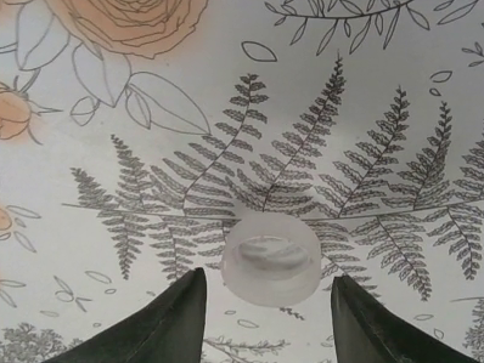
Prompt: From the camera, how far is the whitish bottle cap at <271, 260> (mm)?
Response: 159 millimetres

